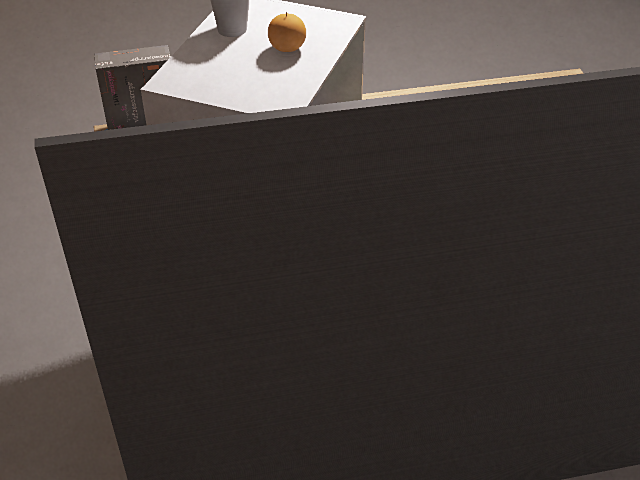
Which is farther from the spot the photo was taken from, pixel (201,10) or pixel (277,34)?
[a] pixel (277,34)
[b] pixel (201,10)
Answer: b
What's the spatial distance between pixel (133,414) and pixel (201,10)?
[a] 2.69 meters
[b] 4.71 meters
[c] 1.53 meters
Answer: a
How far is pixel (322,39) from pixel (86,371)?
[a] 0.71 meters
[b] 1.23 meters
[c] 0.41 meters
Answer: b
